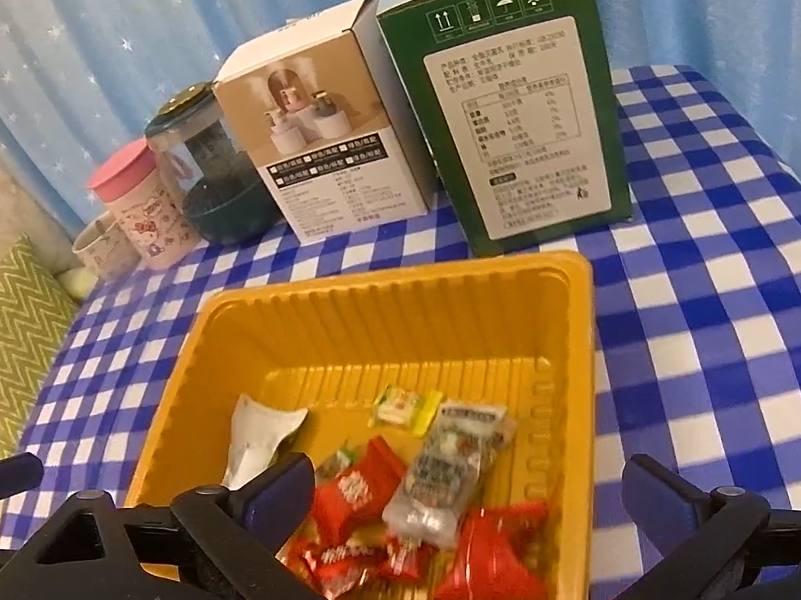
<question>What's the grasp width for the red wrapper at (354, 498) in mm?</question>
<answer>33</answer>
